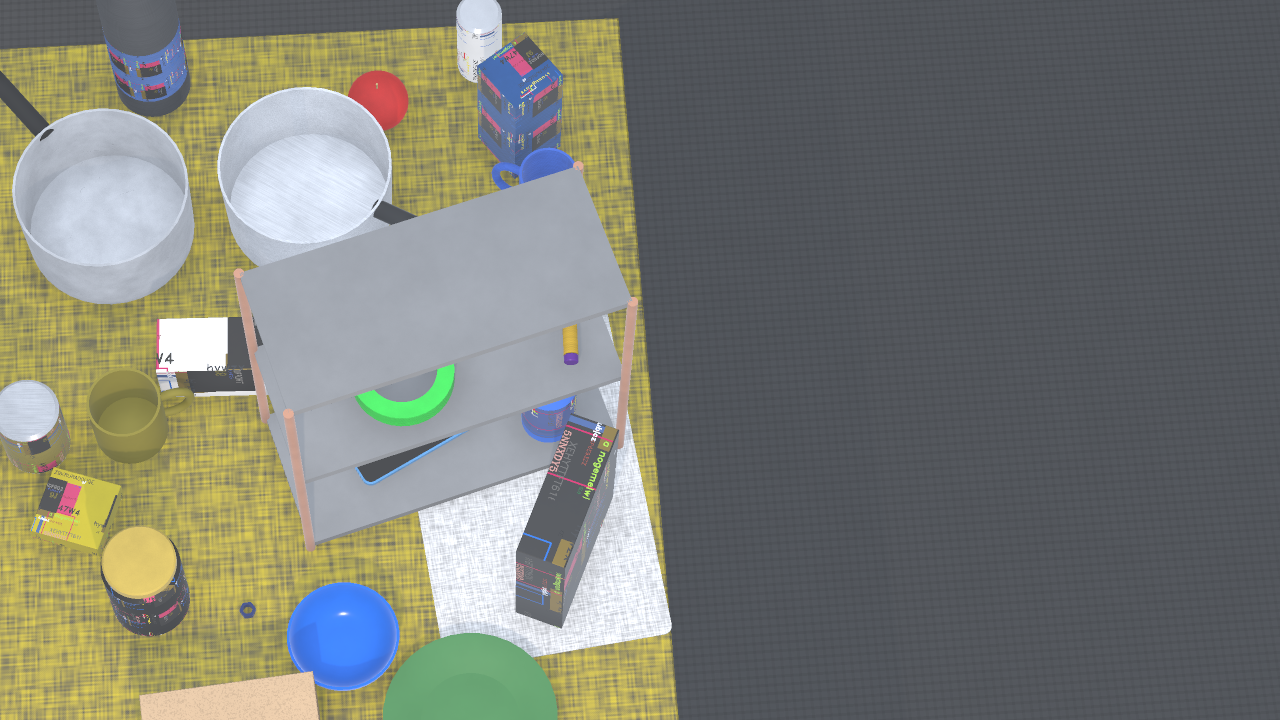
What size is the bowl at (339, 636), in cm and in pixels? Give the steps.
True size ≈ 12.3 cm
Endpoints: (287, 636), (398, 636)
Apparent size = 398 - 287 = 111 px
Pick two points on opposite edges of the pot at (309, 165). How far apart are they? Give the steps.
True size ≈ 21.0 cm
Endpoints: (222, 193), (387, 141)
Apparent size = sqrt((387 - 222)^2 + (193 - 141)^2) = 173 px
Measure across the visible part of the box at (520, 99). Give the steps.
True size ≈ 9.7 cm
Endpoints: (478, 99), (561, 99)
Apparent size = 561 - 478 = 83 px
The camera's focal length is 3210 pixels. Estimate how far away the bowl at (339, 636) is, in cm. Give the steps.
Distance = focal length * true size / apparent size = 3210 * 12.3 / 111 = 355.7 cm
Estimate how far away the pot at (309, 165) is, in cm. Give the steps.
Distance = focal length * true size / apparent size = 3210 * 21.0 / 173 = 389.7 cm
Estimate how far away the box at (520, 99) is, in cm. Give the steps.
Distance = focal length * true size / apparent size = 3210 * 9.7 / 83 = 375.1 cm
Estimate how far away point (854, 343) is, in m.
4.641
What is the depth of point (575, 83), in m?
3.878
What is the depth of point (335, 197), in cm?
380.3
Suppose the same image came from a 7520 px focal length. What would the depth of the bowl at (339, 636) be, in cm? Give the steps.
Distance = focal length * true size / apparent size = 7520 * 12.3 / 111 = 833.3 cm
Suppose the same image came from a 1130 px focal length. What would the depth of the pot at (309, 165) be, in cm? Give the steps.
Distance = focal length * true size / apparent size = 1130 * 21.0 / 173 = 137.2 cm
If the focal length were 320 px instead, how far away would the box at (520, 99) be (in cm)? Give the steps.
Distance = focal length * true size / apparent size = 320 * 9.7 / 83 = 37.4 cm
